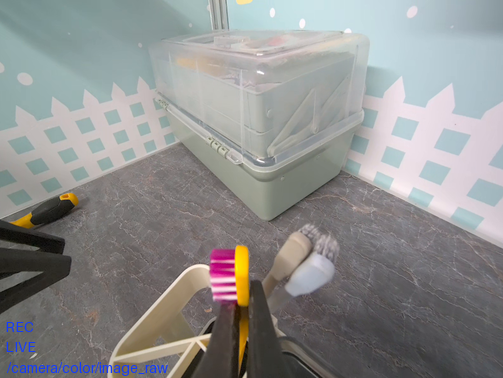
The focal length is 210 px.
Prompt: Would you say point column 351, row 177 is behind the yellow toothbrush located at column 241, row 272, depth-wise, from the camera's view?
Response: Yes.

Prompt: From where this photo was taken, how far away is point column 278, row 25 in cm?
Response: Roughly 46 cm.

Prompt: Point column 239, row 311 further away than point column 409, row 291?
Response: No.

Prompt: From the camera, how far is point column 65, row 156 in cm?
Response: Roughly 46 cm.

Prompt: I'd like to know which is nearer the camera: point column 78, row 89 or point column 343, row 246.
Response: Point column 343, row 246.

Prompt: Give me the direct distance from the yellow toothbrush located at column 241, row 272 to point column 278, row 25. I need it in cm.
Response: Roughly 54 cm.

